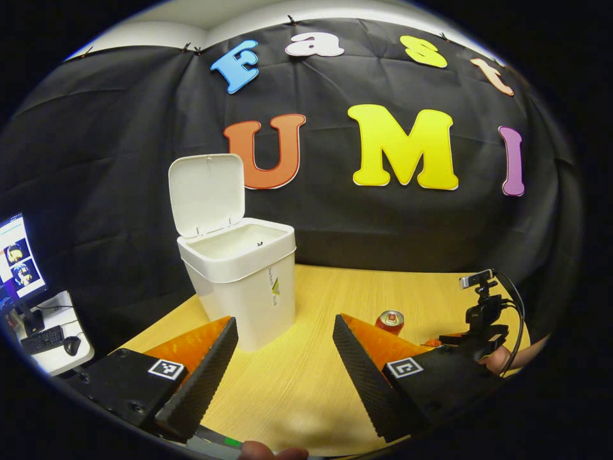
Input: How much distance separates the camera from the white desktop bin near (243, 281)?
Output: about 307 millimetres
Input: In the actual world, the red pop can near (391, 321) is how far from the white desktop bin near (243, 281)?
Output: about 305 millimetres
Input: Let me know the depth of the red pop can near (391, 321).
Output: about 356 millimetres
Input: Tell me how far into the scene point (133, 184) sits, measured from the camera.
Output: about 567 millimetres
Input: what's the real distance point (347, 345) to point (313, 85)
Output: about 768 millimetres
Input: Which has more distance from the camera: point (181, 285) or point (407, 119)?
Output: point (181, 285)
Input: How far is point (151, 271) beyond point (347, 345) as seen from the camera?
Output: about 563 millimetres
